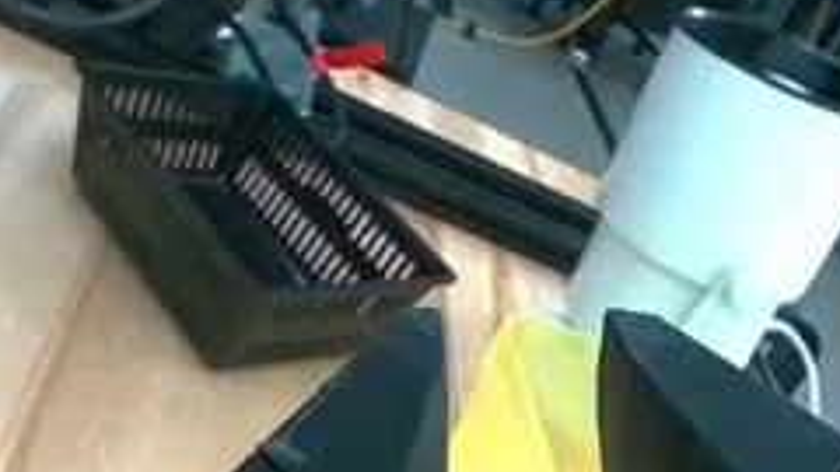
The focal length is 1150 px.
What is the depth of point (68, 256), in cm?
45.7
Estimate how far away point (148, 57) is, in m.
0.610
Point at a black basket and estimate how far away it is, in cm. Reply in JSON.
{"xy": [295, 256], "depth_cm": 52.5}
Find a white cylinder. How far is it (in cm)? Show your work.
Location: (757, 145)
Endpoints: (619, 153), (830, 246)
Apparent size = sqrt((830 - 619)^2 + (246 - 153)^2) = 231 px
Physical size ≈ 9.7 cm
Distance = focal length * physical size / apparent size = 1150 * 9.7 / 231 = 48.3 cm
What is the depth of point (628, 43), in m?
4.300
